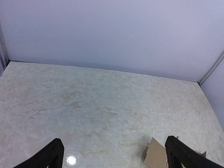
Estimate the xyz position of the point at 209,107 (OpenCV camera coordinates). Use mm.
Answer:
(591, 142, 578)

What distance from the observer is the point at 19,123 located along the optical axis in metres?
0.284

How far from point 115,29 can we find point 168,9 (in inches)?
8.75

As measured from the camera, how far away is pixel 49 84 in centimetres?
41.3

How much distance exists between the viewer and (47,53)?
45.8cm

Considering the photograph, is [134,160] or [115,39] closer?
[134,160]

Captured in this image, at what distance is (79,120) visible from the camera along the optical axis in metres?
0.356

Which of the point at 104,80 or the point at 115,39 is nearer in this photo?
the point at 115,39

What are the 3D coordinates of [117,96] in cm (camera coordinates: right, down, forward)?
(1.7, 4.6, 45.7)

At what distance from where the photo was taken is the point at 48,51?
17.68 inches

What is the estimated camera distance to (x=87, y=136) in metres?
0.328

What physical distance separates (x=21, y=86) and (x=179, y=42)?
0.685 m

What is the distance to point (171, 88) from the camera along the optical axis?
58.4 cm

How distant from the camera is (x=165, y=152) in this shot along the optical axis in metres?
0.338

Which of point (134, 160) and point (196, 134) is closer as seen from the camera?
point (134, 160)

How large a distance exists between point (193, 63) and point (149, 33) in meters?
0.368

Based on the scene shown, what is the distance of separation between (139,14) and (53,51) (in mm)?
361
